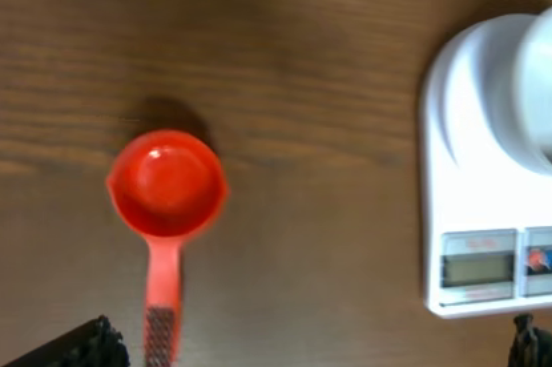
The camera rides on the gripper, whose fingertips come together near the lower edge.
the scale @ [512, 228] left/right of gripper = right
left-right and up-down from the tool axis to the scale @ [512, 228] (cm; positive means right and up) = 14.6, -9.2
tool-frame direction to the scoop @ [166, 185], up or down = down
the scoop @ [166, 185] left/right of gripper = left
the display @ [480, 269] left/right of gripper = right
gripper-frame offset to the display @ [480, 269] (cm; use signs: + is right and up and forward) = 12.0, -11.8, 19.5
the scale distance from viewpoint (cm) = 32.6
